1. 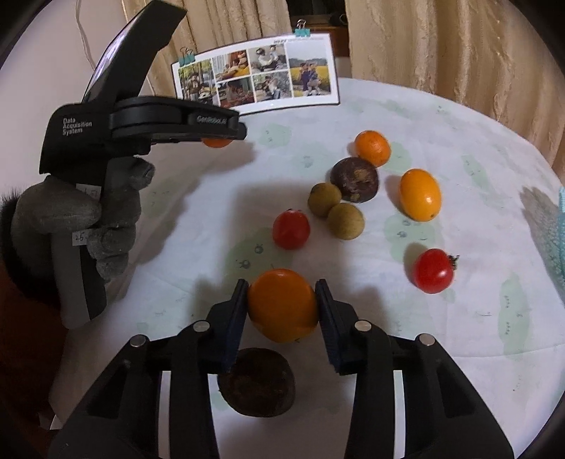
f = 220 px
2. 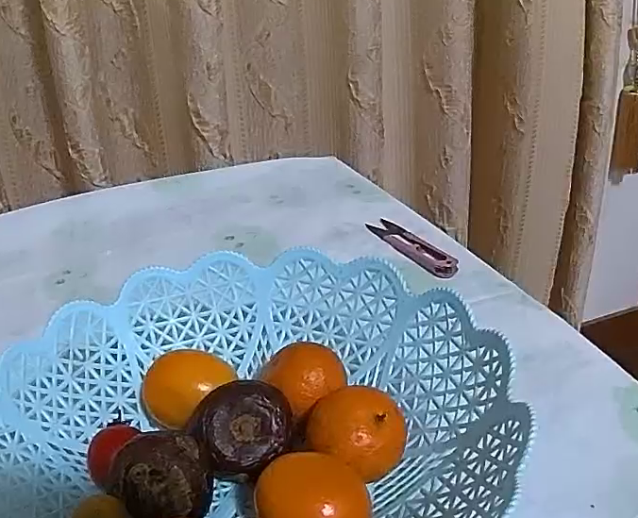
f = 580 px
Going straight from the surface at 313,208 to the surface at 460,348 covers 27.7 cm.
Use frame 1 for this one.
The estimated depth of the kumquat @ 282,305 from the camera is 9.9 cm.
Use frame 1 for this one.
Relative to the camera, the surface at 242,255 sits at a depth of 16.0 cm.
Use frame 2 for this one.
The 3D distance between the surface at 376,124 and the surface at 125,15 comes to 38.3 cm.
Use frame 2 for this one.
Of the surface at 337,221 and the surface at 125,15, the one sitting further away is the surface at 125,15.
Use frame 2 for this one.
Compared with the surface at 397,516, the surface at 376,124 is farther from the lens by 63.1 cm.
